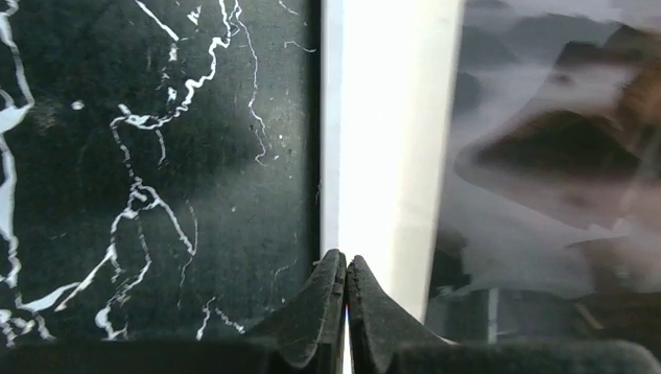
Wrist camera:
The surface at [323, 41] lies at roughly 184 mm from the camera.
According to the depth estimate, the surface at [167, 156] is 181 mm from the camera.
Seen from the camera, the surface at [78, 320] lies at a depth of 194 mm.
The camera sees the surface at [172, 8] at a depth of 162 mm.
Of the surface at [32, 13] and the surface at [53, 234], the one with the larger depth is the surface at [53, 234].
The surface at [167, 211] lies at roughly 189 mm from the camera.
